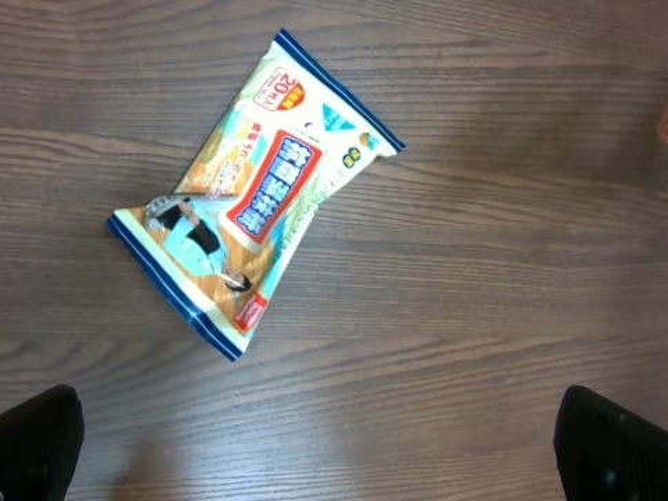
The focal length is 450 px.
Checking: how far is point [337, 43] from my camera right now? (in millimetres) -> I'd estimate 388 mm.
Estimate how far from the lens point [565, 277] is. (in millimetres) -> Depth: 475 mm.
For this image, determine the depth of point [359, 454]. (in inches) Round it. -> I'd estimate 17 in.
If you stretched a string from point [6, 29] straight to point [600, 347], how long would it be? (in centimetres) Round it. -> About 61 cm.
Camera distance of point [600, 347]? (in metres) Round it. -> Estimated at 0.49 m.
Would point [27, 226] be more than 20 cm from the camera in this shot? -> yes
